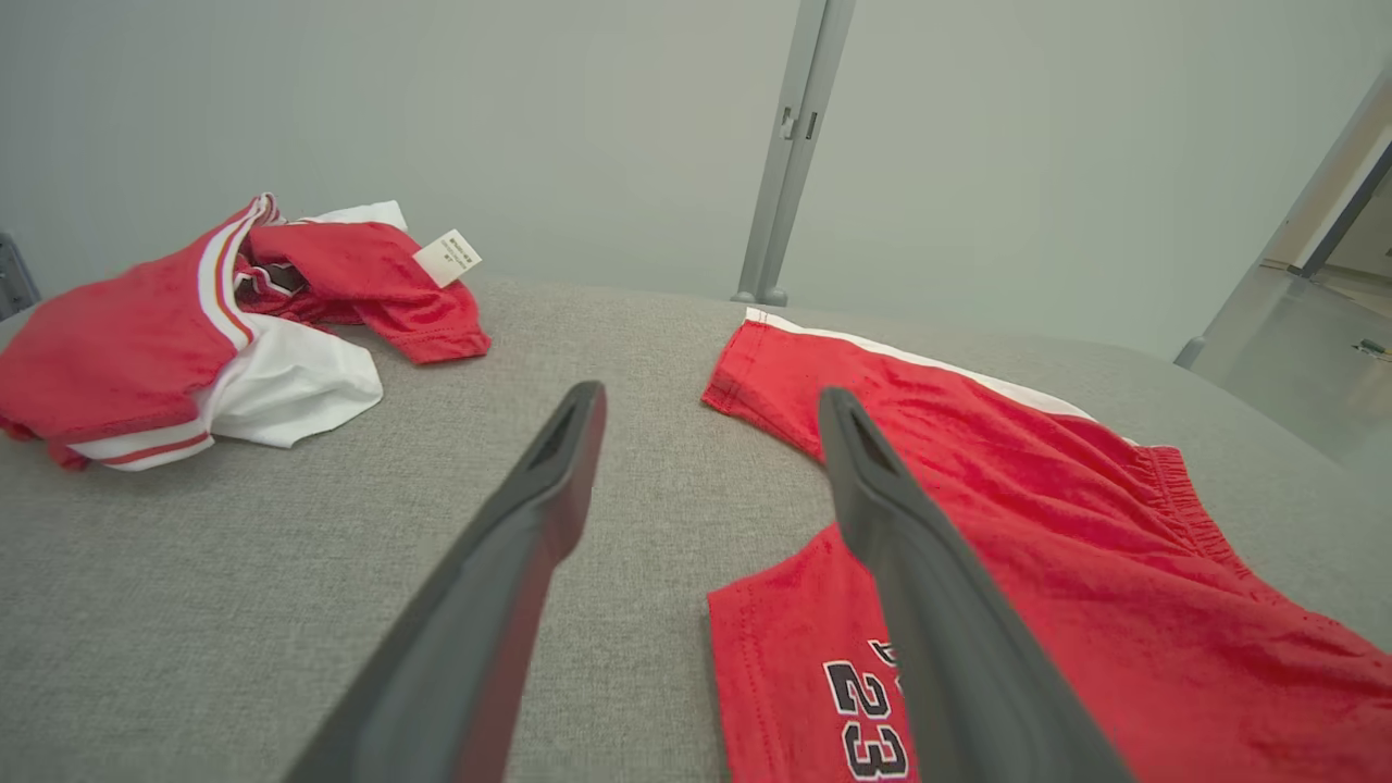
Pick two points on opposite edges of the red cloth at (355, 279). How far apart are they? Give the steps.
True size ~ 13.1 cm
Opposite edges: (246, 246), (478, 317)
Size in the image = sqrt((478 - 246)**2 + (317 - 246)**2) = 243 px
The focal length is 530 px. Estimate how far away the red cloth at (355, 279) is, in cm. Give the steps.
Distance from the camera = focal length * true size / size in the image = 530 * 13.1 / 243 = 28.6 cm
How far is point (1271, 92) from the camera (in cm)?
74.2
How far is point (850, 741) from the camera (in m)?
0.162
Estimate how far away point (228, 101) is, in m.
0.553
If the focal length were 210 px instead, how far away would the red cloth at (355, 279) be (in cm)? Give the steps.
Distance from the camera = focal length * true size / size in the image = 210 * 13.1 / 243 = 11.3 cm
